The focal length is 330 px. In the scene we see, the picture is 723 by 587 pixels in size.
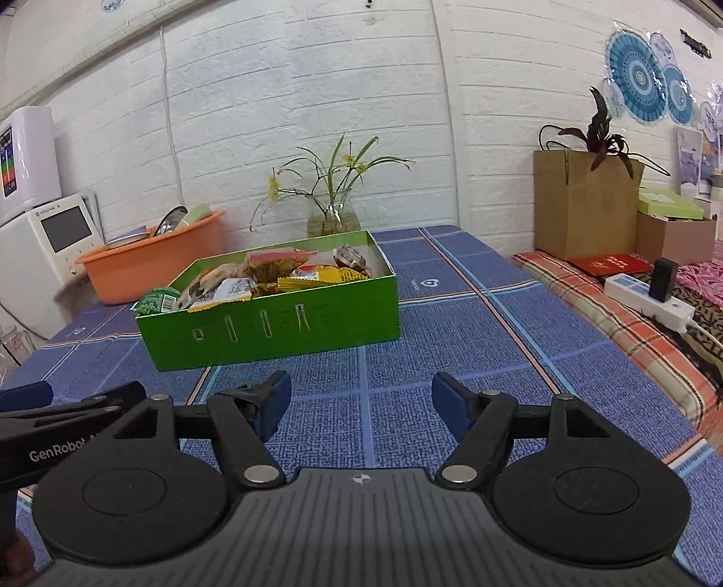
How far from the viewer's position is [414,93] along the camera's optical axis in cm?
66.0

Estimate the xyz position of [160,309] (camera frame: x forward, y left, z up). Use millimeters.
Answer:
(320, 223, -18)

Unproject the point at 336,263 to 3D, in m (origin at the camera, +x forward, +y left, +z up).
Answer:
(0.407, 0.034, 0.037)

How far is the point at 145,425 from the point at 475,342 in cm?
29.7

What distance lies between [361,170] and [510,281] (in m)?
0.348

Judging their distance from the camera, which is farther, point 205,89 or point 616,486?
point 205,89

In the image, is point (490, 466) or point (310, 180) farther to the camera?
point (310, 180)

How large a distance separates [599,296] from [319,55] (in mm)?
761

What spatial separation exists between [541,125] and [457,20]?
0.334m

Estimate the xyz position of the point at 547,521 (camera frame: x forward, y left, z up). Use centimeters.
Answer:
(3.9, -3.0, -3.7)

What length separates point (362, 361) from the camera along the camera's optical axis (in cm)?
31.1

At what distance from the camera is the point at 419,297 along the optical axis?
16.65 inches

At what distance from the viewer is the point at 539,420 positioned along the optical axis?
0.259 feet

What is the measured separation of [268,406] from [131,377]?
0.328 meters

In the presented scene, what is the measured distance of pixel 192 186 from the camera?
0.715 metres

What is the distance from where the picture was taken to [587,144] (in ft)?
1.916

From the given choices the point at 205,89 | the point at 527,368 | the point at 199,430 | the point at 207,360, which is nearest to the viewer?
the point at 199,430

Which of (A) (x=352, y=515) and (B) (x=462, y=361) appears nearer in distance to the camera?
(A) (x=352, y=515)

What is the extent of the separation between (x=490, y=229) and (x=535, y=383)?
0.614 metres

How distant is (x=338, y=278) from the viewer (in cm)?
31.9

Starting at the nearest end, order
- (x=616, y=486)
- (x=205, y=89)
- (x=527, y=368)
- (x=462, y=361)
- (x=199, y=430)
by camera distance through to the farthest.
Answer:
(x=616, y=486), (x=199, y=430), (x=527, y=368), (x=462, y=361), (x=205, y=89)

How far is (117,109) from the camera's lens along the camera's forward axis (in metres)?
0.607

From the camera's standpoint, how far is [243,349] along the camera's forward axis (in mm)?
322
